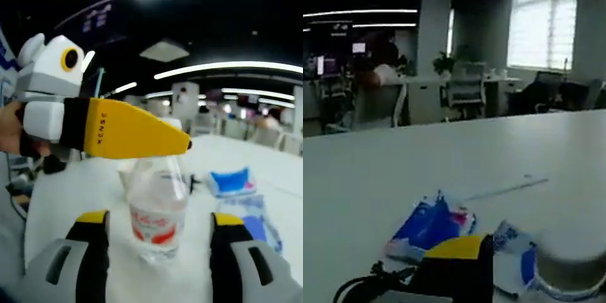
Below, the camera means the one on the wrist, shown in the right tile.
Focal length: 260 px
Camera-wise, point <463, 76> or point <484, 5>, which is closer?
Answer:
Point <463, 76>
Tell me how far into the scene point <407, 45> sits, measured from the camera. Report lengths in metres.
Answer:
6.26 metres
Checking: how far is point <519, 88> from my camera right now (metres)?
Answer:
3.44 metres
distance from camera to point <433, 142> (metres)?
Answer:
0.82 metres
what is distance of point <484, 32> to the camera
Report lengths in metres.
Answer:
5.24 metres
